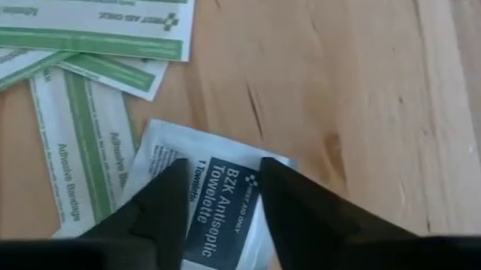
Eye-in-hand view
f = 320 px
The gripper is over the green strip at (82,131) and must go to the white towelette packet at (217,203). Which way across the image should it move, right or left?

right

If a wiper moved rightward across the whole photo, which would it pass later, the fanned green-and-white strips at (68,14) or the white towelette packet at (217,203)?

the white towelette packet

In pixel coordinates with the origin at the top-left and y increasing downward, which has the smaller y value: the green strip at (82,131) or the fanned green-and-white strips at (68,14)?

the fanned green-and-white strips

Suppose you tipped the photo onto its side so its top edge faced right. Which of the fanned green-and-white strips at (68,14) or the green strip at (82,131) would sit nearer the right edge?

the fanned green-and-white strips

Does the left half of the photo contain more or less of the green strip at (82,131) than the right half?

more

